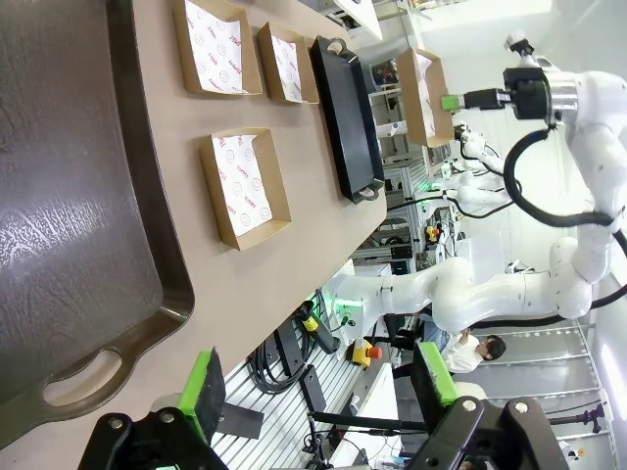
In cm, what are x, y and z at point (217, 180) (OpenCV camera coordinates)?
(-11.3, -7.0, 40.5)

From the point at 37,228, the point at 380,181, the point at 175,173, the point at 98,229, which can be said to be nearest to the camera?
the point at 37,228

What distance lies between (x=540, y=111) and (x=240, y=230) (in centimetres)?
48.6

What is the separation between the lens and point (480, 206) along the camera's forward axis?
222.1 cm

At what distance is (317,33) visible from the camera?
2.453 feet

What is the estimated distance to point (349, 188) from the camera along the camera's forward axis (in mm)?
753

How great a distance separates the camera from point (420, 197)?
2415 millimetres

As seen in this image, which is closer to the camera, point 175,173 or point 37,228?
point 37,228

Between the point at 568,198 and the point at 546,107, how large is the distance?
157.35 inches

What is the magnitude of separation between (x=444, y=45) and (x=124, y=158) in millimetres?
4254

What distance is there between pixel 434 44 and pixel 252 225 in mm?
4076

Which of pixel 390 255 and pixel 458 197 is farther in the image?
pixel 390 255

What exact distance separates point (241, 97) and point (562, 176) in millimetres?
4292

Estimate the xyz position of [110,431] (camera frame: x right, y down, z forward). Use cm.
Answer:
(-5.7, 5.4, 7.8)

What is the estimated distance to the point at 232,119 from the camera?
0.46m

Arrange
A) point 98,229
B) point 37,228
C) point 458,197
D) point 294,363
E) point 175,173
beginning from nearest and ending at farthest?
1. point 37,228
2. point 98,229
3. point 175,173
4. point 294,363
5. point 458,197

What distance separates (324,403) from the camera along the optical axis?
0.90m

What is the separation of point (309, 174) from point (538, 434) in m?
0.60

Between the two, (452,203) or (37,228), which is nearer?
(37,228)

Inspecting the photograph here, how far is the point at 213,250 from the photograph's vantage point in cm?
41.5

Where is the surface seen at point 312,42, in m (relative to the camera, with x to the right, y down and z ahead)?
(-0.002, -0.446, 0.717)

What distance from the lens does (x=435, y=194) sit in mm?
2521

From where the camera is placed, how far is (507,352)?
134.51 inches
